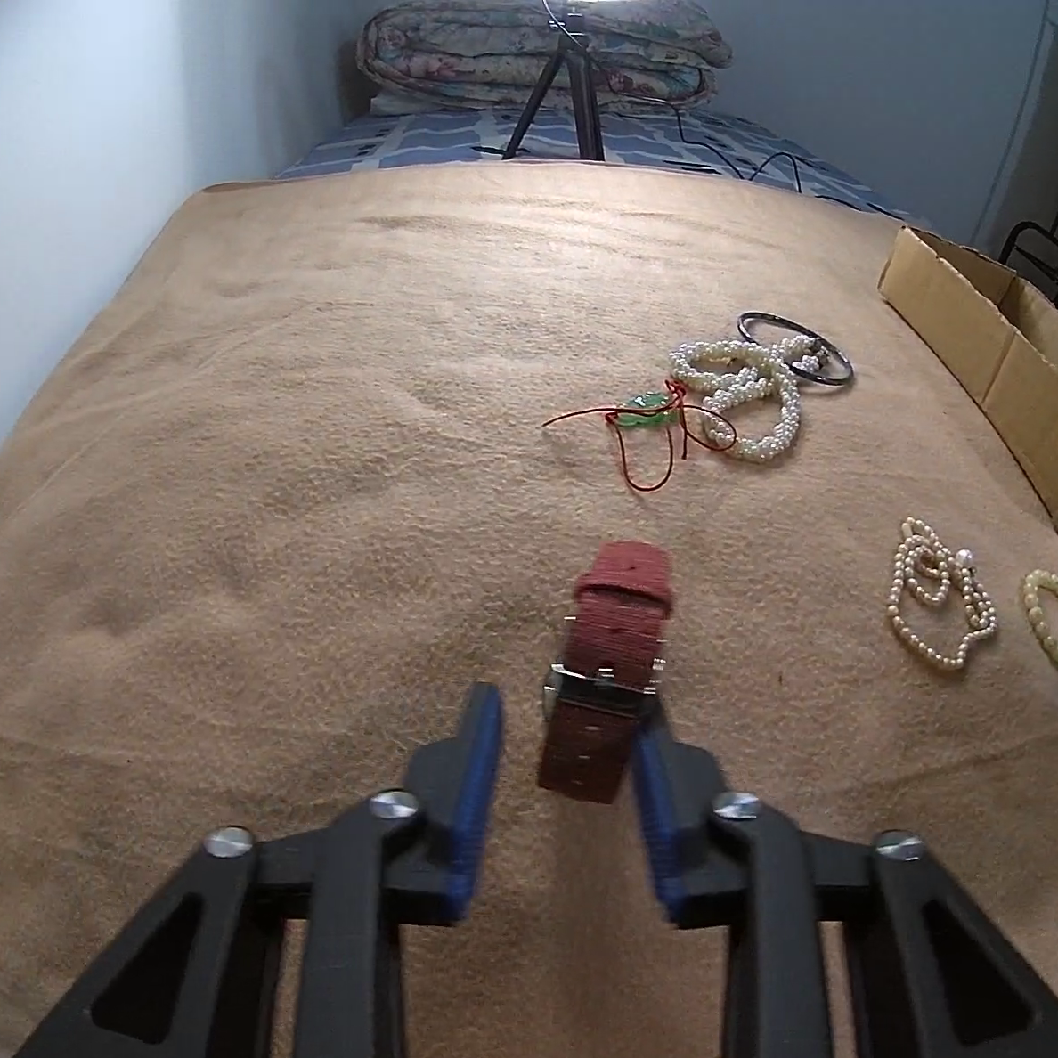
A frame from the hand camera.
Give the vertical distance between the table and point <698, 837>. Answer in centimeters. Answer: 6.5
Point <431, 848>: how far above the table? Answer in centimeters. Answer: 6.0
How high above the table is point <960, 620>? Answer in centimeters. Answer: 0.0
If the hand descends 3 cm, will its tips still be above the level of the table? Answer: no
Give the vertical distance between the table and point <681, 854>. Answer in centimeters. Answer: 6.6
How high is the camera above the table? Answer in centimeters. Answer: 14.6
